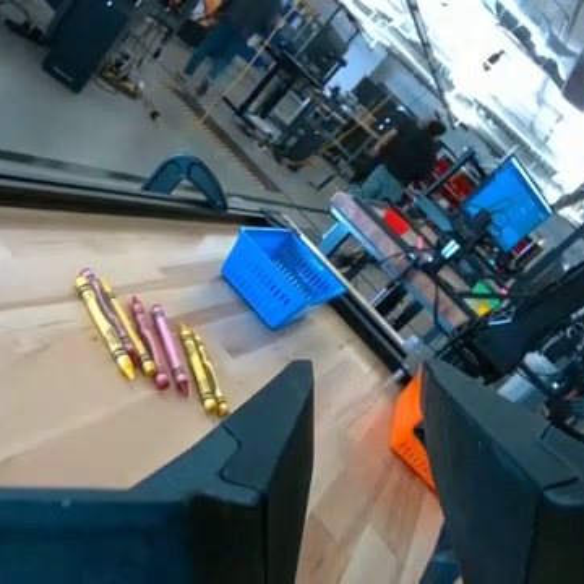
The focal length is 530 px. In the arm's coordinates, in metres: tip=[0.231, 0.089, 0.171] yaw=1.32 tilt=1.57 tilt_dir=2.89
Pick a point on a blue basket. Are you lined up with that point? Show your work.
Blue basket: pixel (284, 281)
Going straight down, the gripper lands: below the picture
Error right in the picture ≈ 0.034 m
Error up in the picture ≈ 0.424 m
Picture right, in the arm's axes = (cos(yaw), sin(yaw)) = (cos(1.32), sin(1.32)) = (0.248, 0.969)
Picture up, in the arm's axes = (-sin(yaw), cos(yaw)) = (-0.969, 0.248)
Move = error right × picture right + error up × picture up = 0.034 × (0.248, 0.969) + 0.424 × (-0.969, 0.248) = (-0.402, 0.138) m
Target = tip + move = (0.231, 0.089) + (-0.402, 0.138) = (-0.171, 0.227) m
Distance to move = √((-0.402)² + 0.138²) = 0.425 m
Lined up (within 0.02 m)? 0.425 ≥ 0.02, so no
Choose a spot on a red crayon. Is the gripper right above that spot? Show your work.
Red crayon: pixel (145, 330)
Going straight down, the gripper lands: below the picture
Error right in the picture ≈ -0.044 m
Error up in the picture ≈ 0.264 m
Picture right, in the arm's axes = (cos(yaw), sin(yaw)) = (cos(1.32), sin(1.32)) = (0.248, 0.969)
Picture up, in the arm's axes = (-sin(yaw), cos(yaw)) = (-0.969, 0.248)
Move = error right × picture right + error up × picture up = -0.044 × (0.248, 0.969) + 0.264 × (-0.969, 0.248) = (-0.267, 0.023) m
Target = tip + move = (0.231, 0.089) + (-0.267, 0.023) = (-0.036, 0.112) m
Distance to move = √((-0.267)² + 0.023²) = 0.268 m
Lined up (within 0.02 m)? 0.268 ≥ 0.02, so no
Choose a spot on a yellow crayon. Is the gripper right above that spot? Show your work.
Yellow crayon: pixel (83, 286)
Going straight down, the gripper lands: below the picture
Error right in the picture ≈ -0.097 m
Error up in the picture ≈ 0.261 m
Picture right, in the arm's axes = (cos(yaw), sin(yaw)) = (cos(1.32), sin(1.32)) = (0.248, 0.969)
Picture up, in the arm's axes = (-sin(yaw), cos(yaw)) = (-0.969, 0.248)
Move = error right × picture right + error up × picture up = -0.097 × (0.248, 0.969) + 0.261 × (-0.969, 0.248) = (-0.277, -0.029) m
Target = tip + move = (0.231, 0.089) + (-0.277, -0.029) = (-0.046, 0.060) m
Distance to move = √((-0.277)² + (-0.029)²) = 0.279 m
Lined up (within 0.02 m)? 0.279 ≥ 0.02, so no
